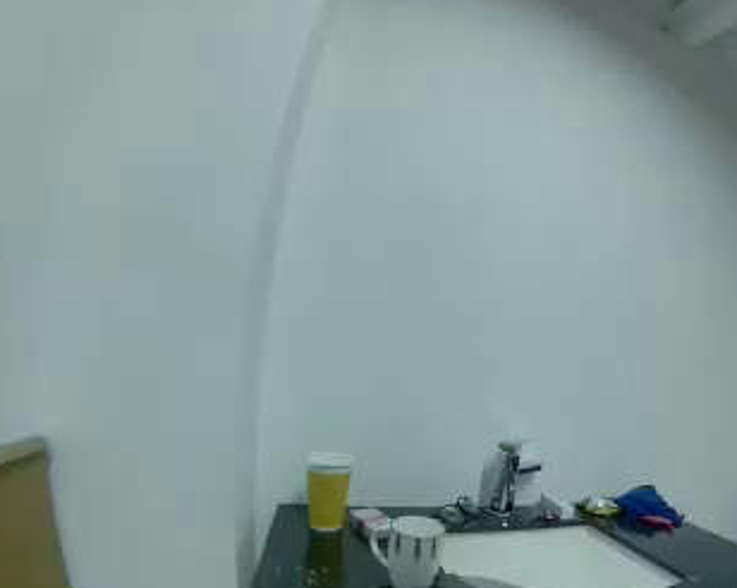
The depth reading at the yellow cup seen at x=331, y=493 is 21.6 in.
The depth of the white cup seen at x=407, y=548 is 14.4 in.
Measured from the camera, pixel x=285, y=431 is 27.3 in away.
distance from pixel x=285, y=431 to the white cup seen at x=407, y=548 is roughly 15.5 in
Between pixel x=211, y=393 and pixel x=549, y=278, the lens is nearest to pixel x=211, y=393.
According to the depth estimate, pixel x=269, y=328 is 28.8 in from the camera.
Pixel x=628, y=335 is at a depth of 33.8 in.
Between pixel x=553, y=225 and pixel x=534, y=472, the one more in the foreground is pixel x=534, y=472.
